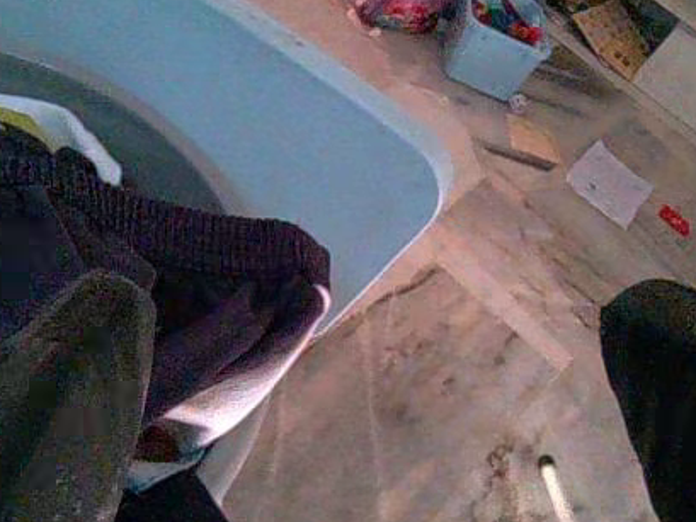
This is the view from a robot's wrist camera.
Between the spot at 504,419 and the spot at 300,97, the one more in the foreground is the spot at 300,97.
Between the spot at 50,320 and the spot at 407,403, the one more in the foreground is the spot at 50,320.
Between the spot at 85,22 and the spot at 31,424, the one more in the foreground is the spot at 31,424.
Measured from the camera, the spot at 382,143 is 16 inches away.
